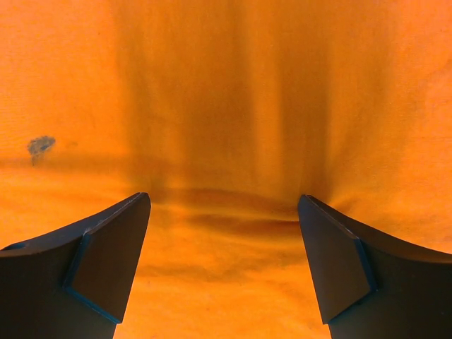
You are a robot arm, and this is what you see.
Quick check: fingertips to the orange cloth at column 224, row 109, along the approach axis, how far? Roughly 3 cm ahead of the tips.
